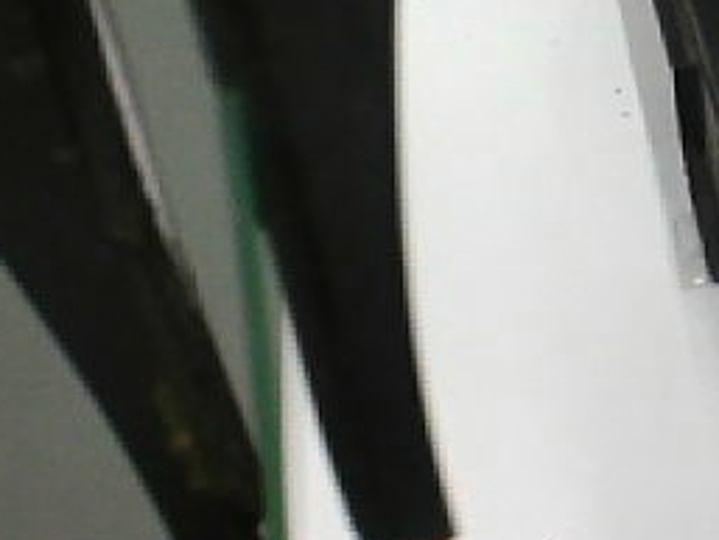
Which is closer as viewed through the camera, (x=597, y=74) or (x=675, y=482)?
(x=675, y=482)

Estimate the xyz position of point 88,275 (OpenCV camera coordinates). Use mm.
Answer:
(-21, 0, 107)

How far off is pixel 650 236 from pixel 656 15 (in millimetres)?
86

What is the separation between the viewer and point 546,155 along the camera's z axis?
0.377m

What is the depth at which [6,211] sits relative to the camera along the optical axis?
0.347ft

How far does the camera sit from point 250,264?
0.114 metres

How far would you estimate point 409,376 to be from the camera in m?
0.111

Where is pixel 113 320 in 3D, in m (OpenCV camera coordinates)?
(-0.019, 0.004, 0.107)

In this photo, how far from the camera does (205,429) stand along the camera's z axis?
108 millimetres

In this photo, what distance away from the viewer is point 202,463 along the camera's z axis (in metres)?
0.108

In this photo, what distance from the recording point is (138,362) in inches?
4.25

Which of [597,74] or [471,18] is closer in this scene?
[597,74]

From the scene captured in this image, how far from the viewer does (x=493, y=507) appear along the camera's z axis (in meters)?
0.305

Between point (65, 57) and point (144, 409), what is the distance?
0.028m

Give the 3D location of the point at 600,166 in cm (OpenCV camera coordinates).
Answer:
(6.2, -2.7, 36.8)

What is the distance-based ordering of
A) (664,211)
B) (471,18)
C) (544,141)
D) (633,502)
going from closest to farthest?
(633,502), (664,211), (544,141), (471,18)

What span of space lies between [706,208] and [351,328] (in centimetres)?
24.6

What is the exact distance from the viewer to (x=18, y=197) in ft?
0.346

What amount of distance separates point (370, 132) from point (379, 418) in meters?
0.023

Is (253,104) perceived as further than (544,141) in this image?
No

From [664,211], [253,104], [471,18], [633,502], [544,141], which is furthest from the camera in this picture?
[471,18]

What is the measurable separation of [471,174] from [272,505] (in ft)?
0.911

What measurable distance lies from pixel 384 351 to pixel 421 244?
25.7cm
